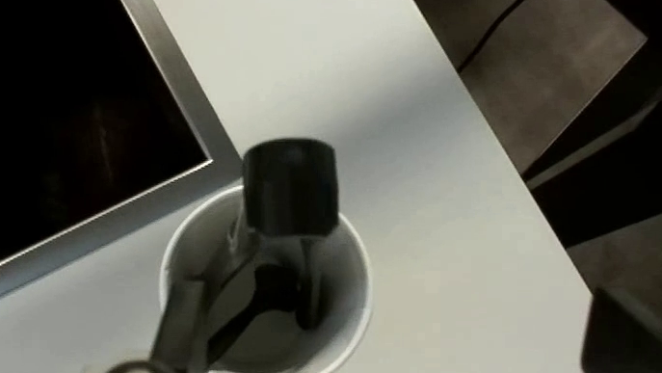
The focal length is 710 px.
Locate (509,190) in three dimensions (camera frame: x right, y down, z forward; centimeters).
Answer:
(11.0, 0.3, 45.4)

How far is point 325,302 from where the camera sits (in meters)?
0.341

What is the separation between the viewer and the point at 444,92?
465mm

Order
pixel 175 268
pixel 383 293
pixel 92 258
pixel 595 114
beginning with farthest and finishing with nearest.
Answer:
pixel 595 114 → pixel 383 293 → pixel 92 258 → pixel 175 268

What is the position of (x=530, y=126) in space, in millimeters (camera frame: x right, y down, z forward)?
(390, -116, 1456)

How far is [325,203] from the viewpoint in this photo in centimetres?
17.3

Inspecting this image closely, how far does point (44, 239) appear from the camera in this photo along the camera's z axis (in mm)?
392

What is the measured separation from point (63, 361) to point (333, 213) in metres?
0.266

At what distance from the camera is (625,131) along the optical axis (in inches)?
30.84

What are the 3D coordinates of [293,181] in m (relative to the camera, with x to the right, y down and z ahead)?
(-0.009, -0.001, 0.171)

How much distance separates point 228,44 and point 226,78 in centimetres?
2.3

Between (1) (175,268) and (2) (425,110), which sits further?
(2) (425,110)

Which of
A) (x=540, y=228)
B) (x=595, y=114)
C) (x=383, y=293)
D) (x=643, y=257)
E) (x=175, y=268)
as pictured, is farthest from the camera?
(x=643, y=257)

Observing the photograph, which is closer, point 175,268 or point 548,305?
point 175,268

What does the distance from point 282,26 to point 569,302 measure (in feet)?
0.807

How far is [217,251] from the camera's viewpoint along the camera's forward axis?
0.308m

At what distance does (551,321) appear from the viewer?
437 mm

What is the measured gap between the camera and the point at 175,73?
0.434 m

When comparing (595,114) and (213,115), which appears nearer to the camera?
(213,115)

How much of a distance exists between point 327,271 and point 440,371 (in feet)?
0.414

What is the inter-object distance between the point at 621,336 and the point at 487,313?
0.938 ft

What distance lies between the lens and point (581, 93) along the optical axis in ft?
4.909

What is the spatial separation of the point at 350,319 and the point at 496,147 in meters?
0.201
